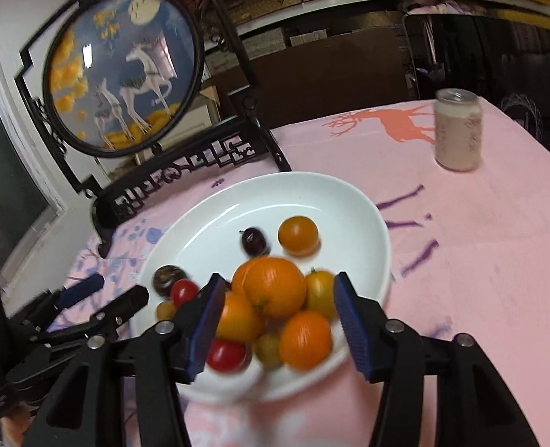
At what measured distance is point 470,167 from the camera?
230mm

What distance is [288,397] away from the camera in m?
0.149

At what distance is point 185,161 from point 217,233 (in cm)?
19.2

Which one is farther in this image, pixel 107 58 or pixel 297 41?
pixel 297 41

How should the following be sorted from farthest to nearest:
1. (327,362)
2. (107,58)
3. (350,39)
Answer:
(350,39)
(107,58)
(327,362)

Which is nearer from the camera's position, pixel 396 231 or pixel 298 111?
pixel 396 231

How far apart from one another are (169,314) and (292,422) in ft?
0.468

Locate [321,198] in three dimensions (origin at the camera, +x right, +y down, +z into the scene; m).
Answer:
(0.050, -0.027, 0.267)

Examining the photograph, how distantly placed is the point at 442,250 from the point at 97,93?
1.698ft

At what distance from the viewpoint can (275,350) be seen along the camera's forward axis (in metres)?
0.156

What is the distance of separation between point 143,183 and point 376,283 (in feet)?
1.387

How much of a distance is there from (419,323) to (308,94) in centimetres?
101.7

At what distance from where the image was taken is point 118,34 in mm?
253

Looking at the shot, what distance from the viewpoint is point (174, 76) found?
1.069 ft

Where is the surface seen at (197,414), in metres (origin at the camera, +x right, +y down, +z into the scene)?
(-0.063, 0.156, 0.152)

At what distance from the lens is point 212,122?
109.1 centimetres

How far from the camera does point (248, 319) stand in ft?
0.520

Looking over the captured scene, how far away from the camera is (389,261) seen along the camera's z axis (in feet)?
0.540

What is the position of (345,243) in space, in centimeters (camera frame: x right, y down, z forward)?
(6.4, 1.9, 22.4)

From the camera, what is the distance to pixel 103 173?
1175 mm

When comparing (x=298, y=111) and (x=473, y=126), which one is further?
(x=298, y=111)

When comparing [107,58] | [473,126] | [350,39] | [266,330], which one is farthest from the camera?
[350,39]

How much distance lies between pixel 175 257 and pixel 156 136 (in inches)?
8.67
